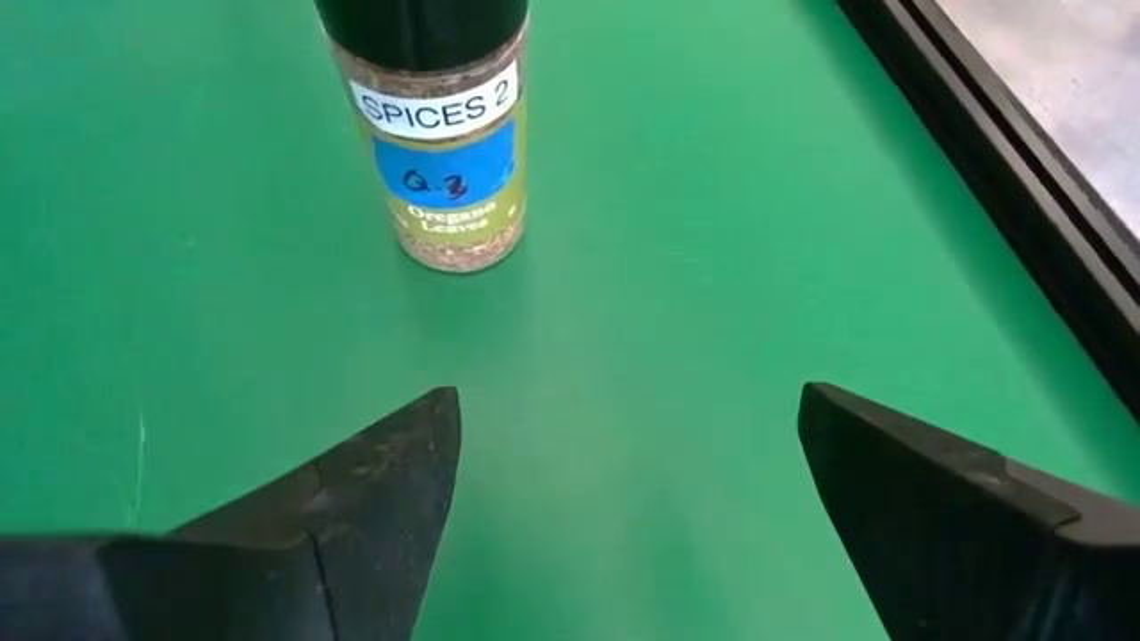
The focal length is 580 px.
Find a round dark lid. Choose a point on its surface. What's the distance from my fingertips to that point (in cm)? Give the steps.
Where the fingertips would meet: pixel (623, 414), depth ≈ 10.9 cm
Round dark lid: pixel (410, 34), depth ≈ 11.3 cm
Forward = object depth - fingertip depth = 11.3 - 10.9 = 0.4 cm
Right of the fingertips ≈ -4.1 cm
Down from the fingertips ≈ -7.3 cm
Distance = √(forward² + right² + down²) = √(0.4² + (-4.1)² + (-7.3)²) = 8.4 cm
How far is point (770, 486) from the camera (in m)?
0.173
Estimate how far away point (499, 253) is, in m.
0.194
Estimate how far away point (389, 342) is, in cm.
18.3
